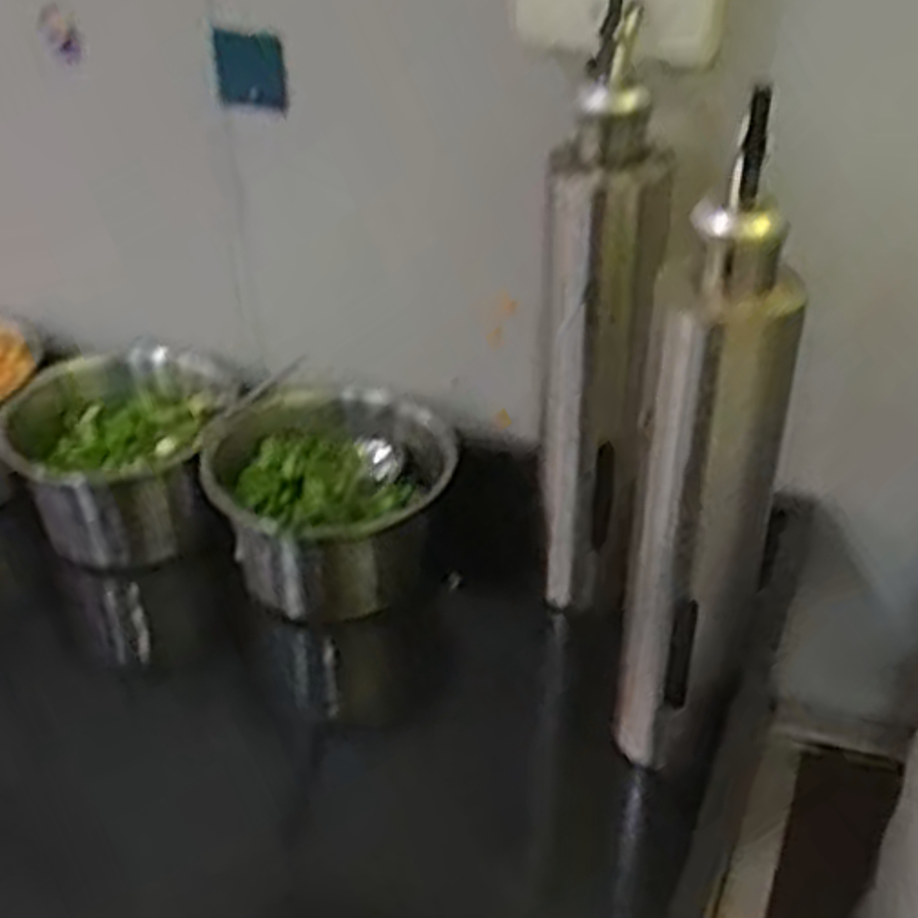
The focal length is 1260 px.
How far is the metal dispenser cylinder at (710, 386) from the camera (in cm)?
51.8
